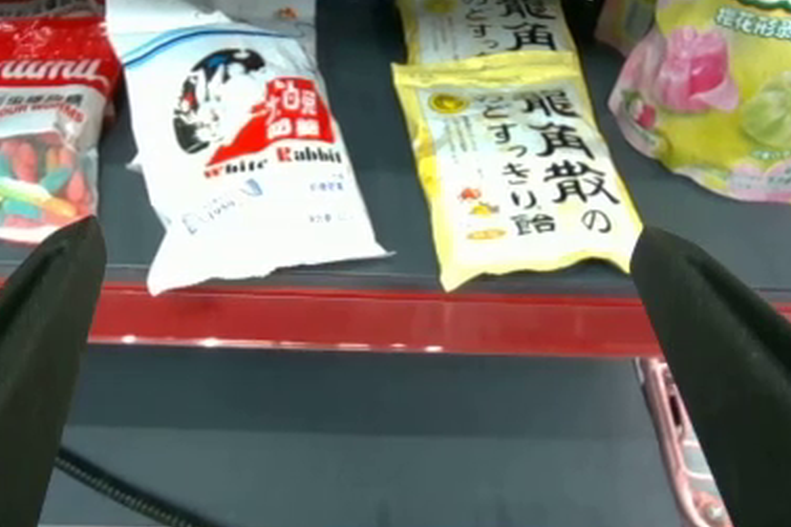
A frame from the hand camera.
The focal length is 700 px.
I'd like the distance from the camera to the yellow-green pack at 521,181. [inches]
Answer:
Roughly 14.0 in from the viewpoint.
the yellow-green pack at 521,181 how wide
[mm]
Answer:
Close to 103 mm.
